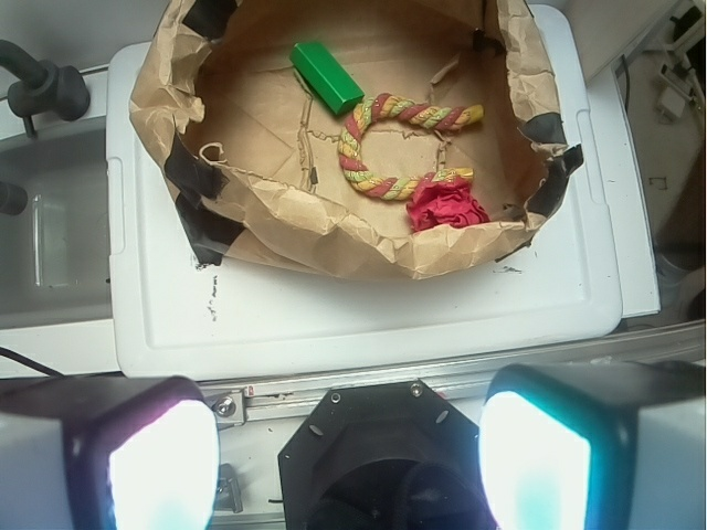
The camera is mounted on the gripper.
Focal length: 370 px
how far away is the green block from the camera in this shot
(Unit: cm) Estimated at 27.6 centimetres.
Width of the green block please. (Unit: cm) Around 3.1 centimetres across.
How long do you think the green block is? (Unit: cm) 6.9 centimetres or so.
